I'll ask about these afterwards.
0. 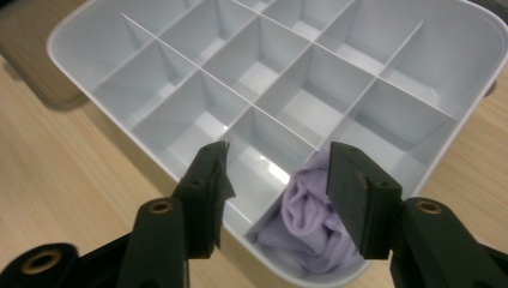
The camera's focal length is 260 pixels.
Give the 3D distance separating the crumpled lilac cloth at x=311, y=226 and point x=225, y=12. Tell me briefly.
About 23.5 cm apart.
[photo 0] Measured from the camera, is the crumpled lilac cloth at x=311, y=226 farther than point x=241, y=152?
no
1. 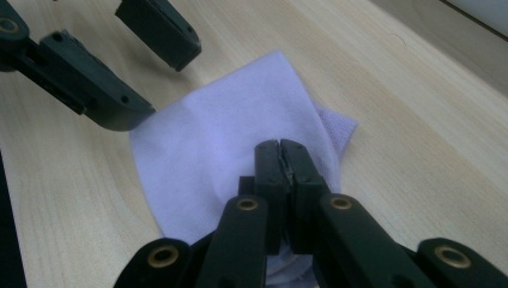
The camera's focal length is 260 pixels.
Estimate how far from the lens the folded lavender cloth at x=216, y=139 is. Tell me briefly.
The folded lavender cloth at x=216, y=139 sits about 10.2 cm away.
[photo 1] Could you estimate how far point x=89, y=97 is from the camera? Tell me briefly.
10.2 cm or so.
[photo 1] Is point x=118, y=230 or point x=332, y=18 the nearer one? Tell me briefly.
I'd say point x=118, y=230.
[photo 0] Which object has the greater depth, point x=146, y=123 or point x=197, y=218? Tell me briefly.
Probably point x=146, y=123.
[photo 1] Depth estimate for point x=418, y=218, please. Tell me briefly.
The depth is 10.9 cm.
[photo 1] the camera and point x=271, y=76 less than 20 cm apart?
yes
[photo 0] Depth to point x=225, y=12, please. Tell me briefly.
Roughly 28.0 cm from the viewpoint.
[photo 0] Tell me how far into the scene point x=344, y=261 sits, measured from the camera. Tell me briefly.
Depth: 16.6 cm.
